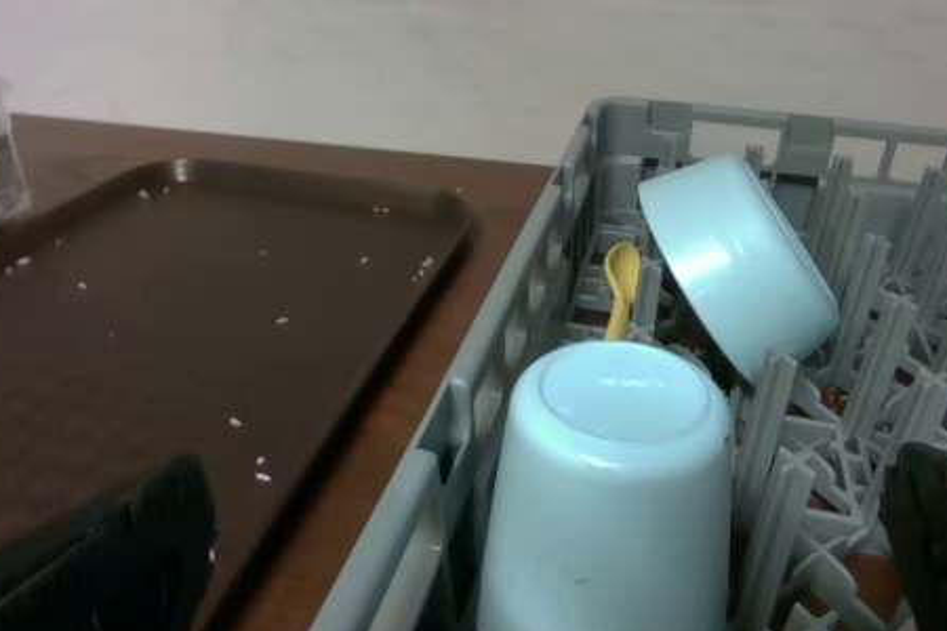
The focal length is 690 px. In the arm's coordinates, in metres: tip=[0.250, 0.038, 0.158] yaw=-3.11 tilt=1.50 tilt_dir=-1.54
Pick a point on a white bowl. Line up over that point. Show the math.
White bowl: pixel (739, 261)
Where the gripper would land: below the picture
Gap right in the picture ≈ 0.085 m
Gap up in the picture ≈ 0.183 m
Picture right, in the arm's axes = (cos(yaw), sin(yaw)) = (cos(-3.11), sin(-3.11)) = (-1.000, -0.032)
Picture up, in the arm's axes = (-sin(yaw), cos(yaw)) = (0.032, -1.000)
Move = gap right × picture right + gap up × picture up = 0.085 × (-1.000, -0.032) + 0.183 × (0.032, -1.000) = (-0.079, -0.186) m
Target = tip + move = (0.250, 0.038) + (-0.079, -0.186) = (0.171, -0.148) m
Length of the move = √((-0.079)² + (-0.186)²) = 0.202 m
Already lined up (within 0.02 m)? 0.202 ≥ 0.02, so no
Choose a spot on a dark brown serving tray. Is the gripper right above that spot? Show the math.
Dark brown serving tray: pixel (188, 310)
Where the gripper would land: below the picture
Gap right in the picture ≈ -0.212 m
Gap up in the picture ≈ 0.280 m
Picture right, in the arm's axes = (cos(yaw), sin(yaw)) = (cos(-3.11), sin(-3.11)) = (-1.000, -0.032)
Picture up, in the arm's axes = (-sin(yaw), cos(yaw)) = (0.032, -1.000)
Move = gap right × picture right + gap up × picture up = -0.212 × (-1.000, -0.032) + 0.280 × (0.032, -1.000) = (0.221, -0.273) m
Target = tip + move = (0.250, 0.038) + (0.221, -0.273) = (0.471, -0.235) m
Length of the move = √(0.221² + (-0.273)²) = 0.351 m
Lined up (within 0.02 m)? 0.351 ≥ 0.02, so no
